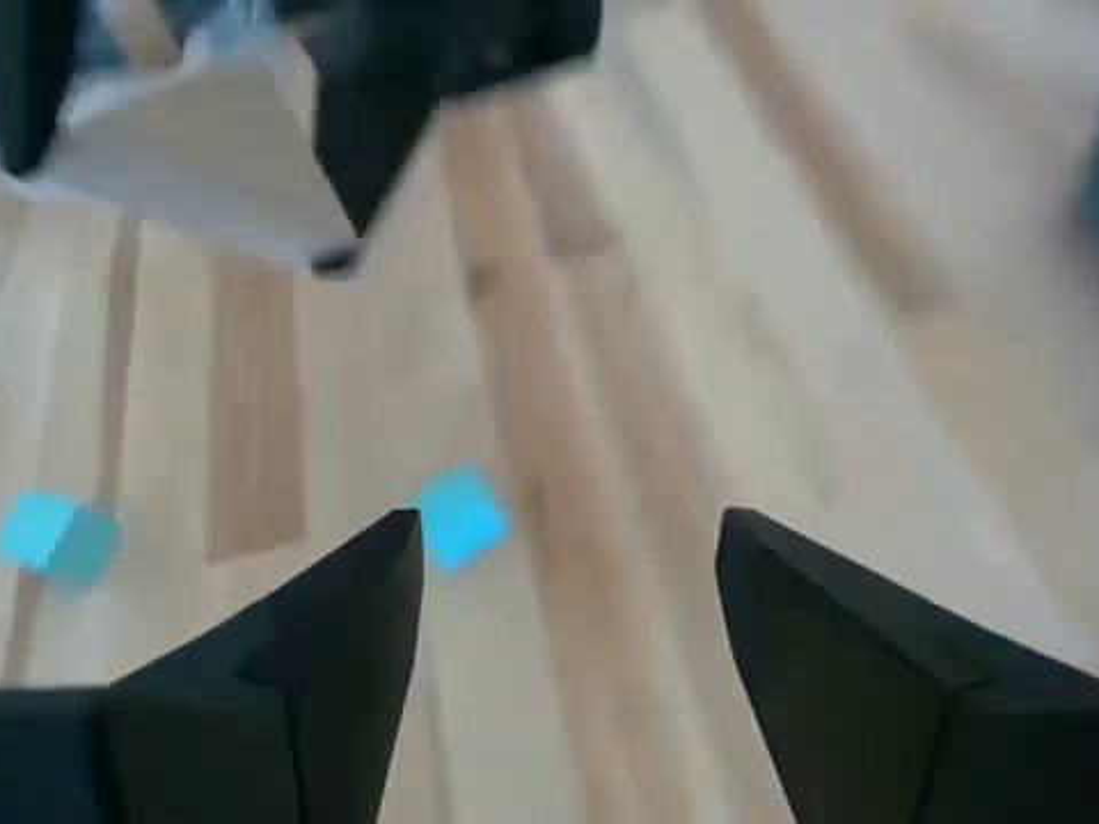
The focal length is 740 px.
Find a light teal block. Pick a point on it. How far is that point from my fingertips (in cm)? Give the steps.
Where the fingertips would meet: pixel (579, 540), depth ≈ 10.9 cm
Light teal block: pixel (60, 536), depth ≈ 30.3 cm
Ahead = object depth - fingertip depth = 30.3 - 10.9 = 19.4 cm
Right of the fingertips ≈ -19.5 cm
Down from the fingertips ≈ 3.2 cm
Straight-line distance = √(ahead² + right² + down²) = √(19.4² + (-19.5)² + 3.2²) = 27.7 cm
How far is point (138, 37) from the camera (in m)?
0.488
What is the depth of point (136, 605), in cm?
31.3
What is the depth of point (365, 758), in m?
0.078
